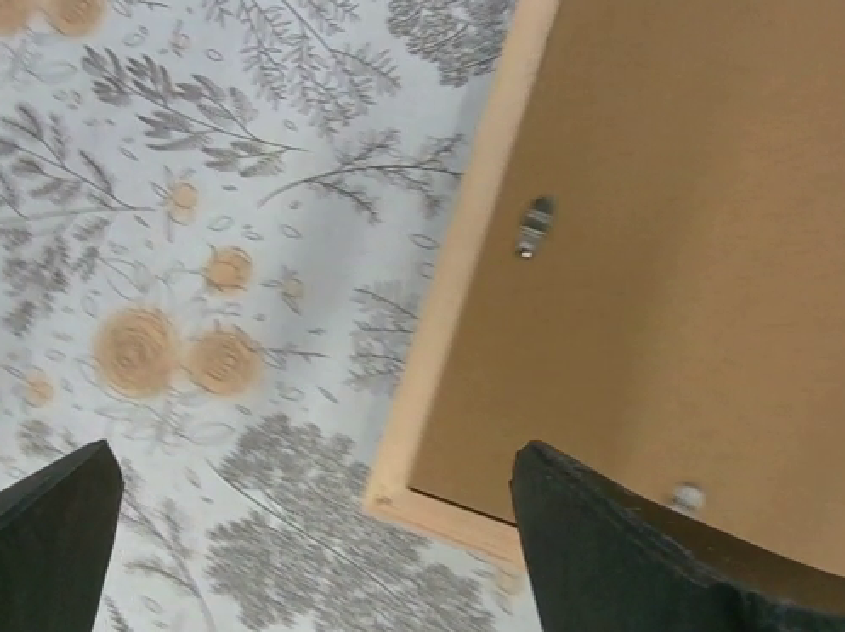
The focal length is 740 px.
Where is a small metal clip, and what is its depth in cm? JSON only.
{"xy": [543, 208], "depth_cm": 26.8}
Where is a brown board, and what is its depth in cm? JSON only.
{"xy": [754, 335], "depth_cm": 26.2}
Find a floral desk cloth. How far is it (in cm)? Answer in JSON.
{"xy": [17, 208], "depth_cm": 33.6}
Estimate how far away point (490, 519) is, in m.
0.267
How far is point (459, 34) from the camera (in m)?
0.289
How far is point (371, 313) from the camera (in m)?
0.297
